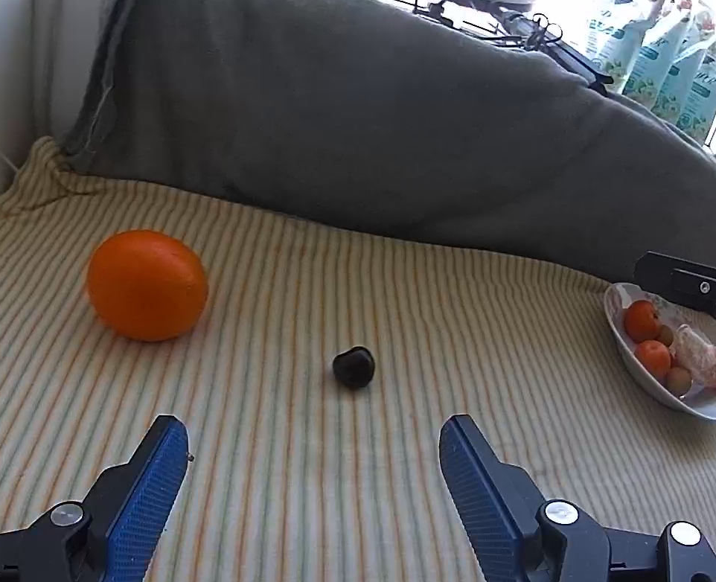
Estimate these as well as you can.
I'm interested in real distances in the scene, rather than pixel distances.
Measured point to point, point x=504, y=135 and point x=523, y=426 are 22.4 cm apart.
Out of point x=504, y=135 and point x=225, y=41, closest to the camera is point x=225, y=41.
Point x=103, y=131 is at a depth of 29.6 cm.
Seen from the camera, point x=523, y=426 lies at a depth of 27.5 cm.
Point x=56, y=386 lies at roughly 20.1 cm from the camera.
